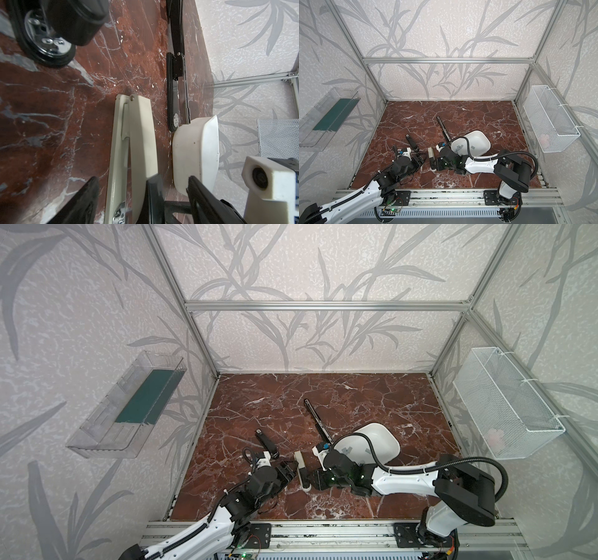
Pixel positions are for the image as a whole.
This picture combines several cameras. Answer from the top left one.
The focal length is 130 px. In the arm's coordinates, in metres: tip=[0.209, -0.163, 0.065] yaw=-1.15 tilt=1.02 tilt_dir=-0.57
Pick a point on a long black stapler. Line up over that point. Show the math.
Long black stapler: at (176, 77)
Going straight down, the gripper lands at: (94, 165)
Gap right in the image: about 0.183 m
Gap up in the image: about 0.122 m
Image right, in the arm's axes = (cos(yaw), sin(yaw)) = (cos(-1.15), sin(-1.15)) = (0.408, -0.913)
Image up, in the arm's axes = (-sin(yaw), cos(yaw)) = (0.913, 0.408)
Move = gap right * image right + gap up * image up = 0.183 * (0.408, -0.913) + 0.122 * (0.913, 0.408) = (0.186, -0.117) m
Target = tip + move = (0.209, -0.163) + (0.186, -0.117) = (0.395, -0.280) m
Length of the move = sqrt(0.186^2 + (-0.117)^2) = 0.220 m
Already lined up (within 0.02 m)? 0.220 >= 0.02, so no
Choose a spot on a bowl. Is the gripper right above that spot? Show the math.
Bowl: at (193, 151)
Going straight down, the gripper lands at: (94, 165)
Gap right in the image: about 0.175 m
Gap up in the image: about -0.018 m (measured in the arm's xy plane; from this camera angle, the point appears above the landing spot)
Image right, in the arm's axes = (cos(yaw), sin(yaw)) = (cos(-1.15), sin(-1.15)) = (0.408, -0.913)
Image up, in the arm's axes = (-sin(yaw), cos(yaw)) = (0.913, 0.408)
Move = gap right * image right + gap up * image up = 0.175 * (0.408, -0.913) + (-0.018) * (0.913, 0.408) = (0.055, -0.167) m
Target = tip + move = (0.209, -0.163) + (0.055, -0.167) = (0.264, -0.330) m
Length of the move = sqrt(0.055^2 + (-0.167)^2) = 0.176 m
Lined up (within 0.02 m)? 0.176 >= 0.02, so no
